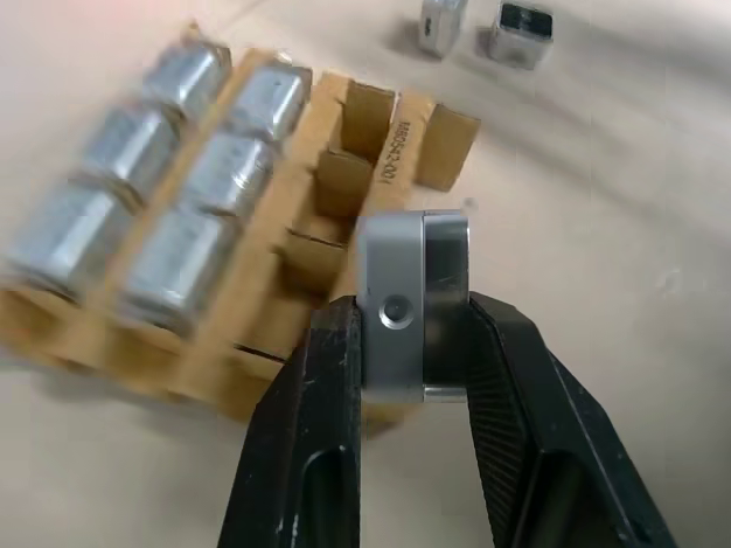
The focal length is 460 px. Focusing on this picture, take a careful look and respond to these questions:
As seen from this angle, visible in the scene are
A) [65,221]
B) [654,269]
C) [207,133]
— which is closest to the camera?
[65,221]

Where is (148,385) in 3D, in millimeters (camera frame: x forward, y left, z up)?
(163, 77, -40)

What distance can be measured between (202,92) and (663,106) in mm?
308

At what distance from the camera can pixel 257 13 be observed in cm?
32.2

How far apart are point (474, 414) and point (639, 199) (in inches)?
9.81

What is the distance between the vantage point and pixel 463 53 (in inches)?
12.87

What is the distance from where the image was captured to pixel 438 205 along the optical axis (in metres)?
0.254

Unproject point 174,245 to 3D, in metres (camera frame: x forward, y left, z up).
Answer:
(0.164, 0.068, 0.010)

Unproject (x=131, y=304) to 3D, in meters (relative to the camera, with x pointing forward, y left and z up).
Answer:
(0.154, 0.078, -0.010)

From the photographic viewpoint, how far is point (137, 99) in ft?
0.666

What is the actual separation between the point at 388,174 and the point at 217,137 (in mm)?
76

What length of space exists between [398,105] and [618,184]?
0.483 ft

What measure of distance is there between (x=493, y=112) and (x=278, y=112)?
0.156 meters

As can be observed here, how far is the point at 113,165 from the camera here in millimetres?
182

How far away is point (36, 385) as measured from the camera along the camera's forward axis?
7.11 inches

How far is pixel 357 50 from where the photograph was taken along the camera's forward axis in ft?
1.032

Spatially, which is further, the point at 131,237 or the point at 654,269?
the point at 654,269

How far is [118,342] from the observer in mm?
163

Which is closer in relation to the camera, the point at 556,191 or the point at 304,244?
the point at 304,244

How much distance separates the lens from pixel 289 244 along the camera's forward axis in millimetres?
185

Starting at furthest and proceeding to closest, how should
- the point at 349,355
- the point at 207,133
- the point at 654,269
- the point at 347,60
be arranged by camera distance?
the point at 347,60 > the point at 654,269 > the point at 207,133 > the point at 349,355

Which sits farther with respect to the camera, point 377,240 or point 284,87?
point 284,87
